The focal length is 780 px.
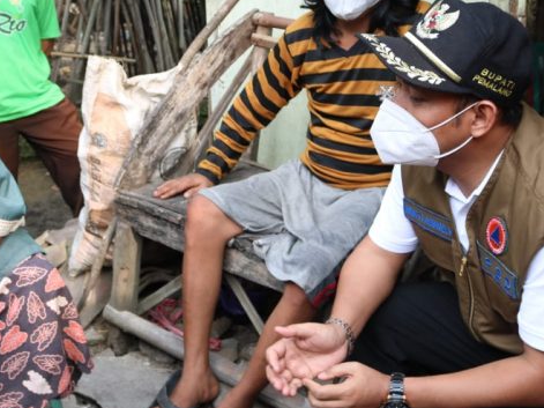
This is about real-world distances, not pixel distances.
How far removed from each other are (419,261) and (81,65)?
13.1 ft

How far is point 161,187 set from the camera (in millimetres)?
3068

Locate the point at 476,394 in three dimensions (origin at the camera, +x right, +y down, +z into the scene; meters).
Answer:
(0.48, 0.45, 1.86)

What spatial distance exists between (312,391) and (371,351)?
0.45m

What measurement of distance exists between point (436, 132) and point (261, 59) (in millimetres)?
1797

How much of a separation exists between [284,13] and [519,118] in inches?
79.6

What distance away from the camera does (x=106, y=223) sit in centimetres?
337

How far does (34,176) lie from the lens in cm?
539

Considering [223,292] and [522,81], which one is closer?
[522,81]

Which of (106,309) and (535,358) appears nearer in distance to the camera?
(535,358)

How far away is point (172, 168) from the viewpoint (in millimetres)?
3343

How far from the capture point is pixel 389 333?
7.40ft

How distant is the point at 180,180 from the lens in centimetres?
309

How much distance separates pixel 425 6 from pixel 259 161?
4.62ft

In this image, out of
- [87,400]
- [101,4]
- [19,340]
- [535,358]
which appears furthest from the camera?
[101,4]

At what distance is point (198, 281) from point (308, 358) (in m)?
0.80

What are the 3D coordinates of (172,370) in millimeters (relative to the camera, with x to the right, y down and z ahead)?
(-402, 672, 3121)

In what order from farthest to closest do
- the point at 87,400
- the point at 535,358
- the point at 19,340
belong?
1. the point at 87,400
2. the point at 19,340
3. the point at 535,358

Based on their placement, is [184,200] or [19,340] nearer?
[19,340]

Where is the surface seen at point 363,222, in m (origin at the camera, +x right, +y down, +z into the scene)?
(0.31, 0.06, 2.65)

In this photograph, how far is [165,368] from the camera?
10.3 ft

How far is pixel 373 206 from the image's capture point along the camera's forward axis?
2711 millimetres

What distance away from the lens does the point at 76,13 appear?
19.1 ft
